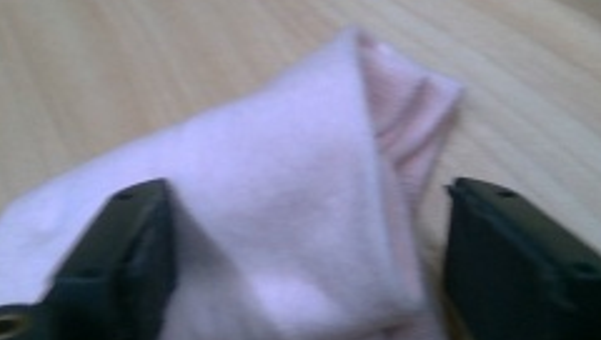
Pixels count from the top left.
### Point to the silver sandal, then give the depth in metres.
Not in frame.

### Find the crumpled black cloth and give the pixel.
No crumpled black cloth in this image.

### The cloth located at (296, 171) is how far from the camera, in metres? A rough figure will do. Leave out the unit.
0.10

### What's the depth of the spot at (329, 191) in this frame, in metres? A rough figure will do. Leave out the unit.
0.09

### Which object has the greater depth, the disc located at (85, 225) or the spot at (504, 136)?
Not found.

